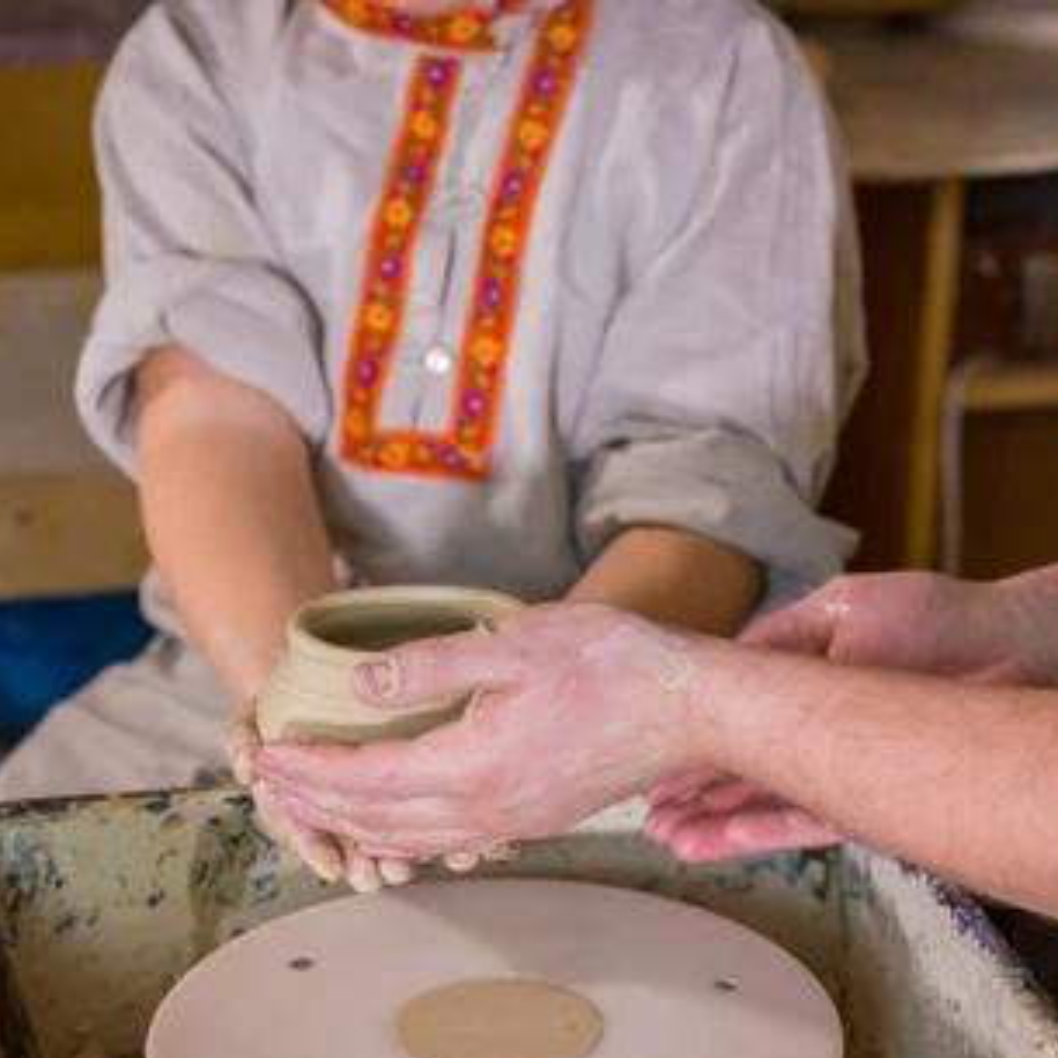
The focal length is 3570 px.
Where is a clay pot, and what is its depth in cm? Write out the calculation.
Position in the image: (352, 646)
Opposite edges: (258, 723), (515, 598)
Span in the image = sqrt((515 - 258)^2 + (723 - 598)^2) = 286 px
Actual span ≈ 13.2 cm
Depth = focal length * actual span / span in the image = 3570 * 13.2 / 286 = 164.8 cm
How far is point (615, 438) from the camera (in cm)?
199.4
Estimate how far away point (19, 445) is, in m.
2.542
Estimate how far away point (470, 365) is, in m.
1.970
